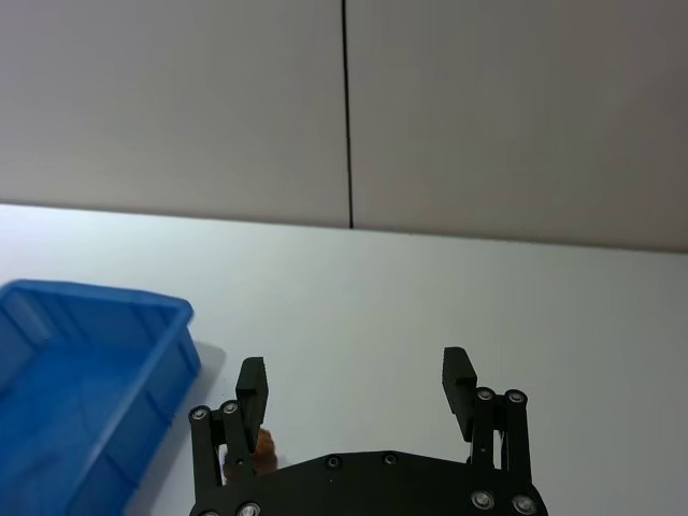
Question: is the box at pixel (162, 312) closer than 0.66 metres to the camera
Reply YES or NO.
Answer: YES.

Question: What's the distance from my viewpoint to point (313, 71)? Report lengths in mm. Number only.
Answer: 418

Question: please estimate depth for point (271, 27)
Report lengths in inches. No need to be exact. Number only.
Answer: 16

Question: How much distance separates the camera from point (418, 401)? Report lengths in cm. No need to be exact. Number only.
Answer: 34

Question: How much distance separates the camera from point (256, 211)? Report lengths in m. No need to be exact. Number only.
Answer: 0.54

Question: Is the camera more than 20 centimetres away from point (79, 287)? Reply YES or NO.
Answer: YES.

